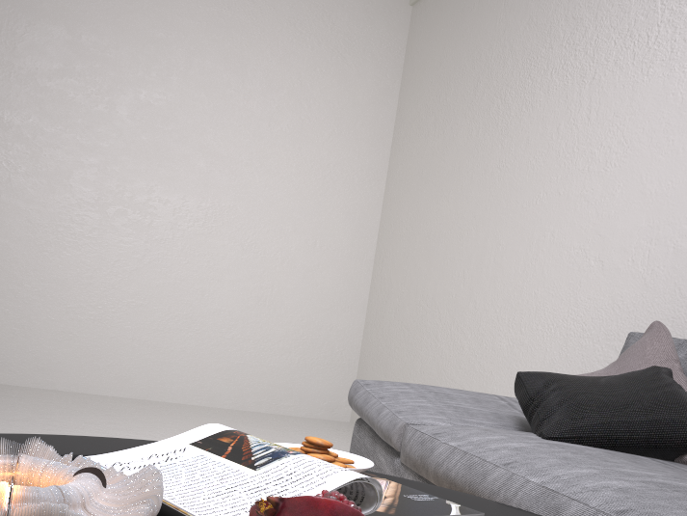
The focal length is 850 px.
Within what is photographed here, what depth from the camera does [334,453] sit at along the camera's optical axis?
116 cm

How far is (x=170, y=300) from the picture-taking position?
5.46 metres

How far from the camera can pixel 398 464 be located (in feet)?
6.63

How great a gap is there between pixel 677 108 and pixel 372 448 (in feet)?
5.78

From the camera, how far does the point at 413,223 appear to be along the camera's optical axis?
5.31m

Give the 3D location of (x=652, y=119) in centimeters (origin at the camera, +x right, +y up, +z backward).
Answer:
(116, 52, -320)

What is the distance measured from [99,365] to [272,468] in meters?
4.64

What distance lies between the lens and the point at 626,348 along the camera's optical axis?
8.55 feet

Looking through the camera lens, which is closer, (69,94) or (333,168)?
(69,94)

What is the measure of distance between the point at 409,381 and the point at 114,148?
233 cm

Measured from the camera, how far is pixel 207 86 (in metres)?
5.57

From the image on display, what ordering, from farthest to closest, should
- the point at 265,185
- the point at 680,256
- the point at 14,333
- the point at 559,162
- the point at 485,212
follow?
the point at 265,185
the point at 14,333
the point at 485,212
the point at 559,162
the point at 680,256

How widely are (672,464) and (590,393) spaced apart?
25 cm

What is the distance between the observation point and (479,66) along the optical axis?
15.7ft

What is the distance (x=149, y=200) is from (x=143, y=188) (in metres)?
0.08

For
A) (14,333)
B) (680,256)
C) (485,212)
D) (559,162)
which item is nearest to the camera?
(680,256)

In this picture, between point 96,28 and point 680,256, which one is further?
point 96,28

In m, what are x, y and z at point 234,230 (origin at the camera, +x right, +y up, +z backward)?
(-0.71, 0.17, -5.60)

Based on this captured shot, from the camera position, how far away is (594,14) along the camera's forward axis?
372 centimetres

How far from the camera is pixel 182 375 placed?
17.9 ft

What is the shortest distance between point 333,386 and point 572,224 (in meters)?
2.62

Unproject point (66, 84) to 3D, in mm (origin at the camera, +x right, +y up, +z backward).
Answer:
(-1682, 1052, -5310)

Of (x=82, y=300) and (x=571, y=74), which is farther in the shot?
(x=82, y=300)
